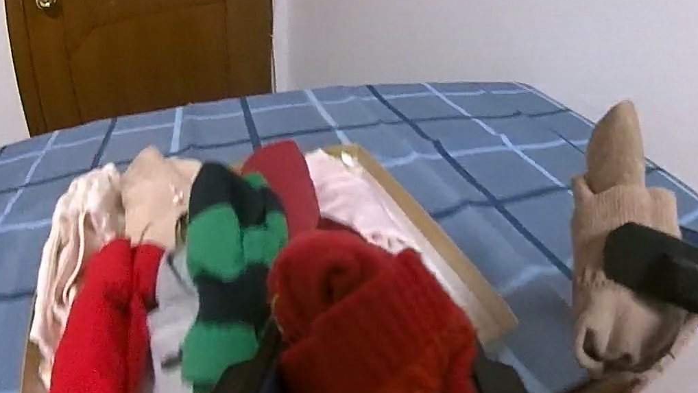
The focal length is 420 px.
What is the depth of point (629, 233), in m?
0.11
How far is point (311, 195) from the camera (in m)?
0.31
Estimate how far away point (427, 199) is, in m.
0.41
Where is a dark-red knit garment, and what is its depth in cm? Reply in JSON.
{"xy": [375, 361], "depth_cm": 9.0}
